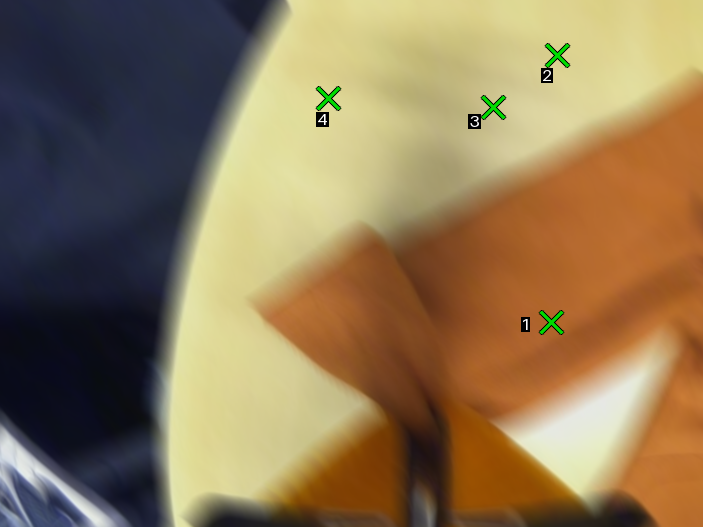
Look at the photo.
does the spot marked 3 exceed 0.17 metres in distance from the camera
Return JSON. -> {"result": true}
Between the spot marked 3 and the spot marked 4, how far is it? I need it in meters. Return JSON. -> {"result_m": 0.109}
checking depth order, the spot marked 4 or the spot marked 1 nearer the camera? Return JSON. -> {"result": "spot marked 1"}
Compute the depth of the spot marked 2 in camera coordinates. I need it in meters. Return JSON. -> {"result_m": 0.218}
